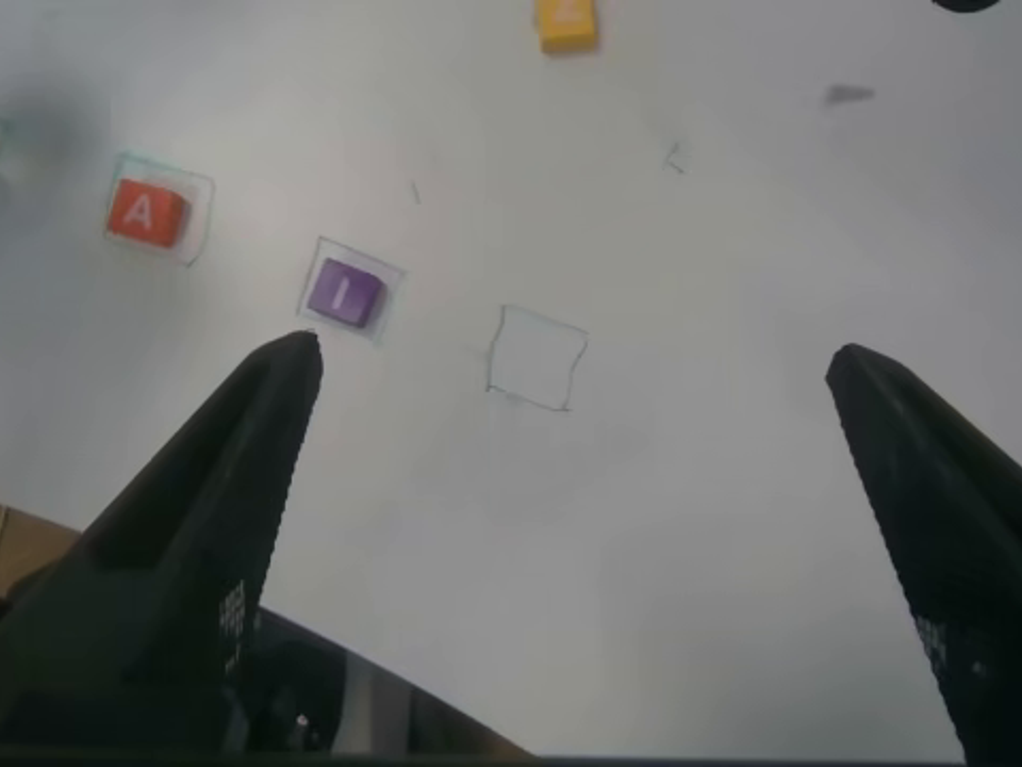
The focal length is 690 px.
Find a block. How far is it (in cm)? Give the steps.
Pixel: (150, 205)
Edge pixels: (114, 204), (181, 223)
Span in the image = √((181 − 114)² + (223 − 204)²) = 70 px
Physical span ≈ 3.6 cm
Distance = focal length × physical span / span in the image = 690 × 3.6 / 70 = 35.5 cm
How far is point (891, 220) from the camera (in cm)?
39.2
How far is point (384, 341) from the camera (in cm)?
38.9
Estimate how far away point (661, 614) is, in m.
0.388
